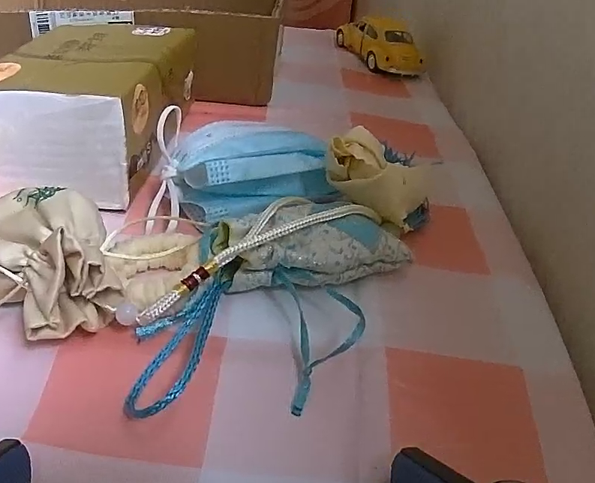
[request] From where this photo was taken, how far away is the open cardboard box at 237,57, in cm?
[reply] 35.1 centimetres
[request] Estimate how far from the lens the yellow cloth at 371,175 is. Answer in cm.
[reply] 23.5 centimetres
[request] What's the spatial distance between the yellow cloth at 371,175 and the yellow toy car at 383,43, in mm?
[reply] 283 millimetres
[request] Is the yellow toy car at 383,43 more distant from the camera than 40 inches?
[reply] nope
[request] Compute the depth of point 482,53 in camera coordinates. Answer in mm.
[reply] 366 millimetres
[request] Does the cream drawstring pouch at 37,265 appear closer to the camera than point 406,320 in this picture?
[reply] yep
